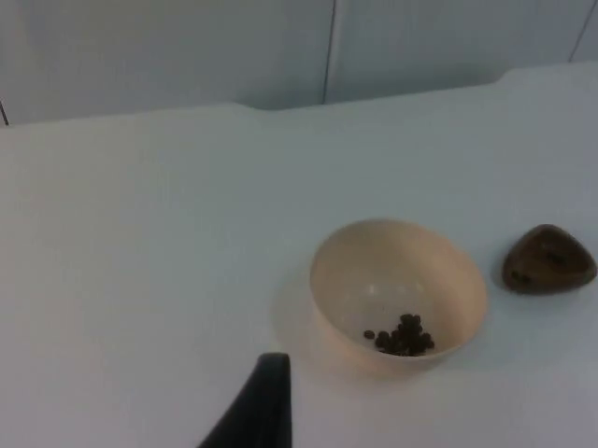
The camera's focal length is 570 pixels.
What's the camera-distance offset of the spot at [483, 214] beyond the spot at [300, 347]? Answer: 13.8 centimetres more distance.
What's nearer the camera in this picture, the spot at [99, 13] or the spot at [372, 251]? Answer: The spot at [372, 251] is nearer the lens.
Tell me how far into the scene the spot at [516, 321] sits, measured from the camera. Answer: Roughly 53.6 centimetres.
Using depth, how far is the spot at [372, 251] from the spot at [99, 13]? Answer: My estimate is 38.1 centimetres.
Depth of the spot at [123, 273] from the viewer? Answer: I'd estimate 54.0 centimetres.
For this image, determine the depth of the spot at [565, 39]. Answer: Estimated at 85.3 centimetres.
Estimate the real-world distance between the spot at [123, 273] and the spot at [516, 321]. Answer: 36.9 centimetres
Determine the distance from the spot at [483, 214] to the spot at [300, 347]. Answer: It comes to 27.3 centimetres.
